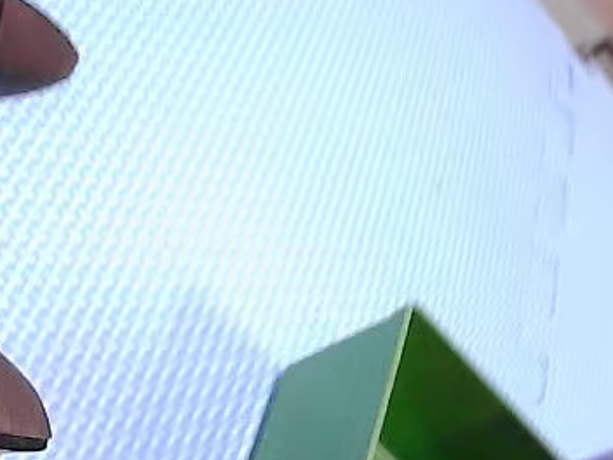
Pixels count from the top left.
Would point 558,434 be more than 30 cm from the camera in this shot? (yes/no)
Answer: yes
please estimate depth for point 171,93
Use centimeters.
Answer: 32.9 cm
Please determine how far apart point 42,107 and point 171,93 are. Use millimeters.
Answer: 51 mm
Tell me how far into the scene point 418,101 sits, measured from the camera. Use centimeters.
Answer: 43.9 cm
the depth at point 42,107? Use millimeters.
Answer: 287 mm
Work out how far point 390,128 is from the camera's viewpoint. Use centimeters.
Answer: 41.3 cm
